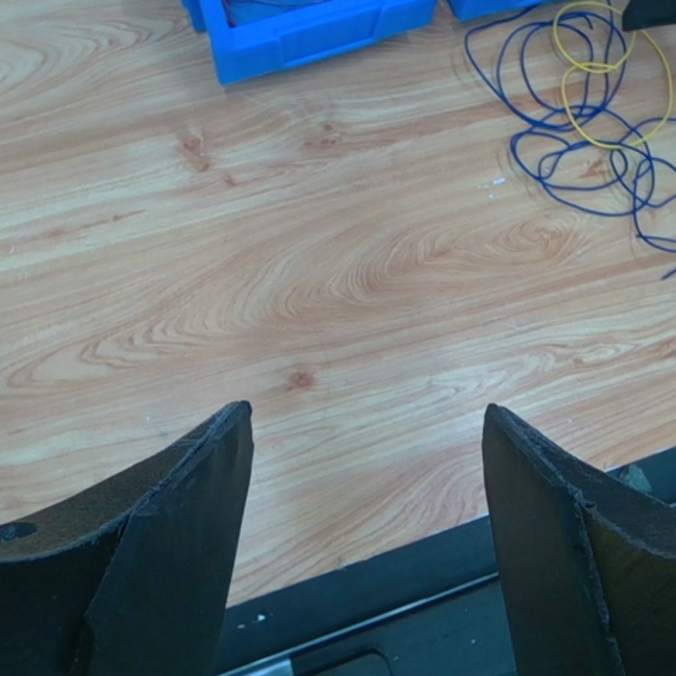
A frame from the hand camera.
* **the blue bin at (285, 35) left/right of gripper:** left
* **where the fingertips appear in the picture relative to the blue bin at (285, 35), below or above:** below
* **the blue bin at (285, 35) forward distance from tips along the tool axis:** 0.30 meters
